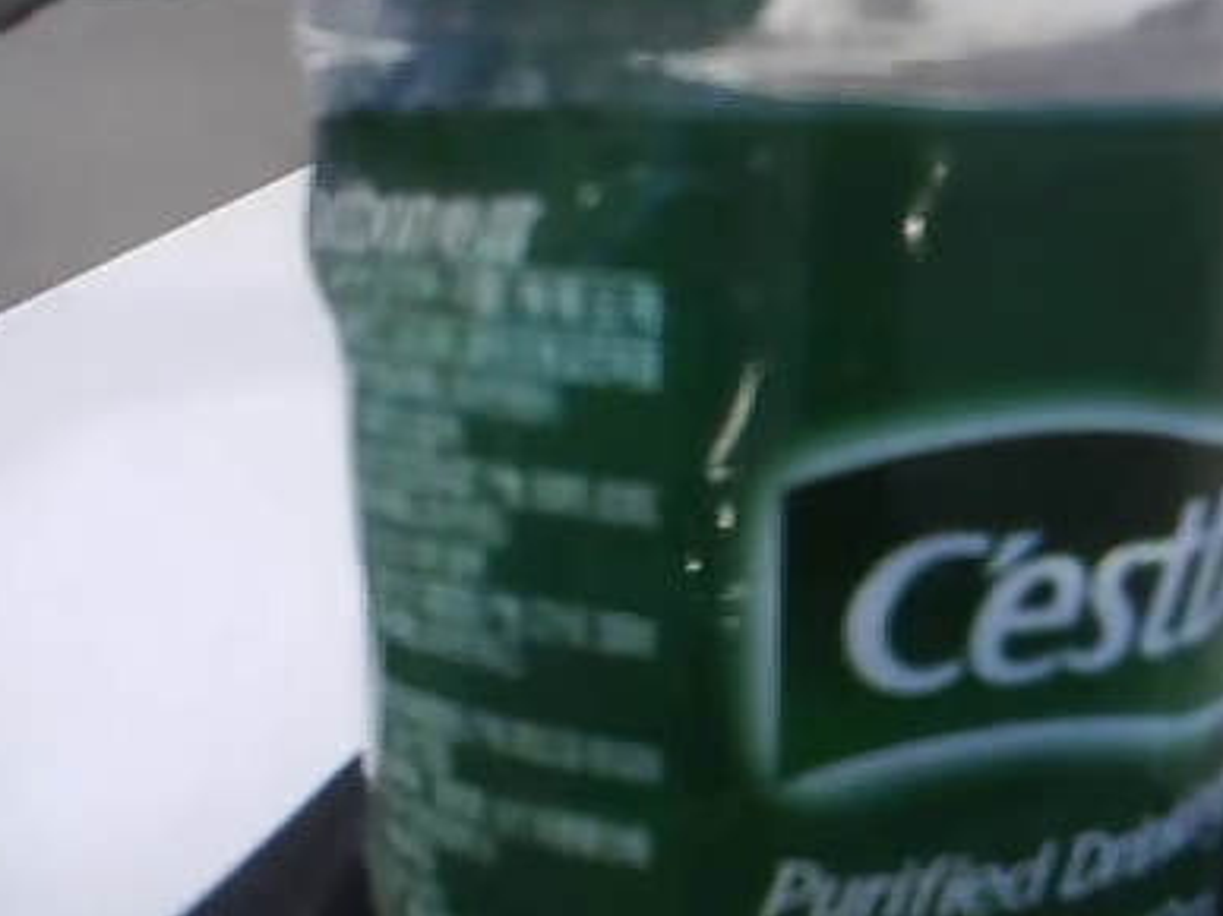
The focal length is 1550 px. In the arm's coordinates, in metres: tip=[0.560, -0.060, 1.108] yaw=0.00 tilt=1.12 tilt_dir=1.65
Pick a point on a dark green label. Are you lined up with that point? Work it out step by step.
Dark green label: pixel (826, 639)
Where the gripper would land if lowered straight down: (780, 779)
Offset right in the picture ~ 0.009 m
Offset up in the picture ~ -0.017 m, ignoring height (the point only appears above the landing spot because of the viewpoint)
Picture right, in the arm's axes = (cos(yaw), sin(yaw)) = (cos(0.00), sin(0.00)) = (1.000, 0.000)
Picture up, in the arm's axes = (-sin(yaw), cos(yaw)) = (0.000, 1.000)
Move = offset right * picture right + offset up * picture up = 0.009 * (1.000, 0.000) + (-0.017) * (0.000, 1.000) = (0.009, -0.017) m
Goal = tip + move = (0.560, -0.060) + (0.009, -0.017) = (0.569, -0.077) m
Distance to move = sqrt(0.009**2 + (-0.017)**2) = 0.019 m
Lined up (within 0.02 m)? 0.019 < 0.02, so yes
